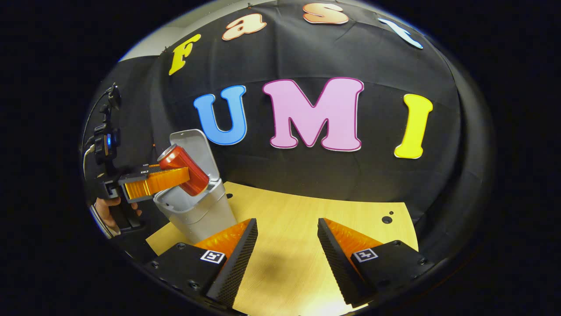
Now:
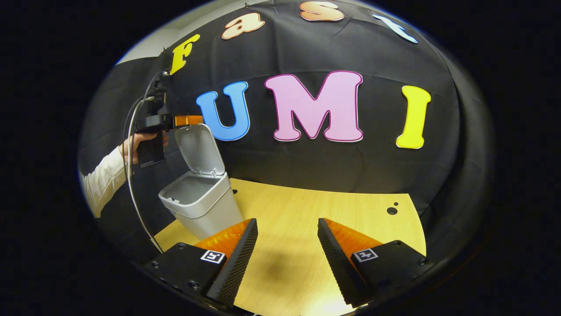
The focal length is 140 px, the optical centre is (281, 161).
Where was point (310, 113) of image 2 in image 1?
[308, 120]
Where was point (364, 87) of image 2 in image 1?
[365, 95]
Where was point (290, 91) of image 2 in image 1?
[289, 97]
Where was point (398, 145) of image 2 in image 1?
[396, 155]
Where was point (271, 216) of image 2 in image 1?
[266, 220]
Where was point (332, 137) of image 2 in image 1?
[329, 146]
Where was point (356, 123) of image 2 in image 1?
[355, 132]
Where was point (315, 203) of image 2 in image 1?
[310, 210]
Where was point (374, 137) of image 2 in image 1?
[373, 146]
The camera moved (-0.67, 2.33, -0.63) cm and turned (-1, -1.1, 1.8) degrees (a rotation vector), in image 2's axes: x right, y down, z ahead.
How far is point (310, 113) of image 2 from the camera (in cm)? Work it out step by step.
Match in image 1: (308, 120)
Lens distortion: too large to triangulate
Depth ≈ 50.2 cm
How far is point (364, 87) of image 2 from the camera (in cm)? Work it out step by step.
Match in image 1: (365, 95)
Lens distortion: too large to triangulate
Depth ≈ 37.3 cm
